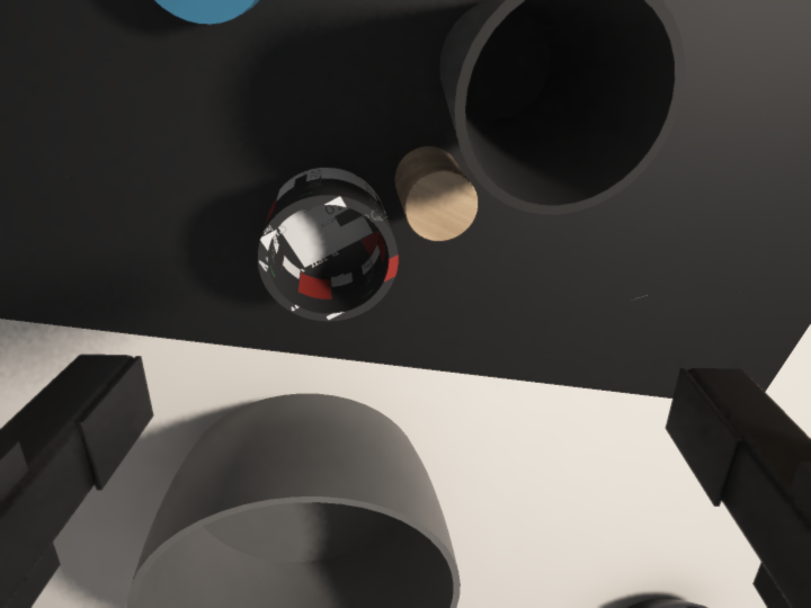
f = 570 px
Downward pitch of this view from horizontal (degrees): 59
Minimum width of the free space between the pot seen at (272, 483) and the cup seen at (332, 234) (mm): 61
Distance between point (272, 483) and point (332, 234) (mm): 107
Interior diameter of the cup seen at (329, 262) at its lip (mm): 47
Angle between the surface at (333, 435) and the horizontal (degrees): 84
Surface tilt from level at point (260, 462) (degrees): 87
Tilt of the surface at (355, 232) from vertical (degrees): 90
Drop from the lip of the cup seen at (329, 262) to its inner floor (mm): 30
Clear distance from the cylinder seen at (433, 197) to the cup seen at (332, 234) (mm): 7
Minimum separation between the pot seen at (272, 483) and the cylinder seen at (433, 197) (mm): 104
